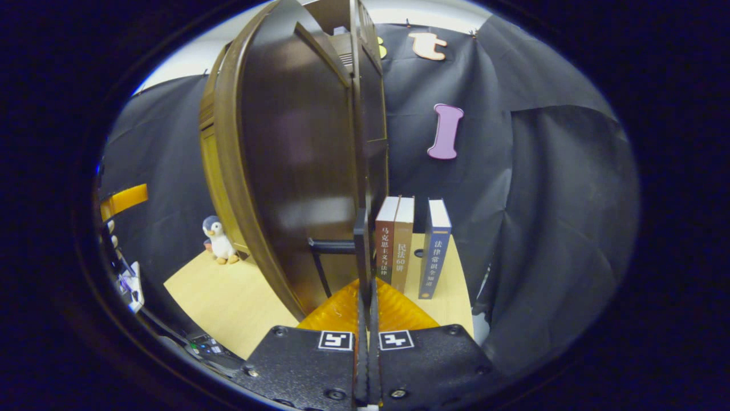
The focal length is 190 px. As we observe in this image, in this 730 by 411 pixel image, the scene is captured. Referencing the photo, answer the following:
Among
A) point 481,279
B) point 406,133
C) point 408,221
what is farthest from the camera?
point 481,279

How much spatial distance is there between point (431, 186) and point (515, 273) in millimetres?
668

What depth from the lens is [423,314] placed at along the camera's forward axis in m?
0.09

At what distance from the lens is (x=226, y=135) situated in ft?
0.21

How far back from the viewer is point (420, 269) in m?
0.59

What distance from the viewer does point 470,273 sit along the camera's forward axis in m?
0.99

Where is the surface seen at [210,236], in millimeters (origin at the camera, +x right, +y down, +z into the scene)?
(-655, 127, 552)

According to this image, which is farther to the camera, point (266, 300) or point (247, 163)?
point (266, 300)

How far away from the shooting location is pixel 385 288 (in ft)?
0.42

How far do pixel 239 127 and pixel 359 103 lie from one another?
10.27 inches

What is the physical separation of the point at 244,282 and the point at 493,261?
127.4 cm

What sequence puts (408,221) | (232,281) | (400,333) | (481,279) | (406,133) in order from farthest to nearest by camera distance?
(481,279), (406,133), (232,281), (408,221), (400,333)

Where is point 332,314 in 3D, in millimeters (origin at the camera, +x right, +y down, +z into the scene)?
(-20, 70, 90)

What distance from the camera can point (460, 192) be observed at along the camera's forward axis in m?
0.83

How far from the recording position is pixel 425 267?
415 mm

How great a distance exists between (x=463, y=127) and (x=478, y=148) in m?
0.14

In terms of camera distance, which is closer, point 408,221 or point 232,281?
point 408,221

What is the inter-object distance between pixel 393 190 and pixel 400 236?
537 millimetres

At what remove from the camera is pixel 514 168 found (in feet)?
2.11

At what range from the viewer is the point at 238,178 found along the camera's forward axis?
7.7cm

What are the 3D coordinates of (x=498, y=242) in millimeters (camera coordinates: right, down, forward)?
(757, 214, 832)

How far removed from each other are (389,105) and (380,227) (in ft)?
2.19

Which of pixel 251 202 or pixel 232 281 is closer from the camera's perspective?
pixel 251 202
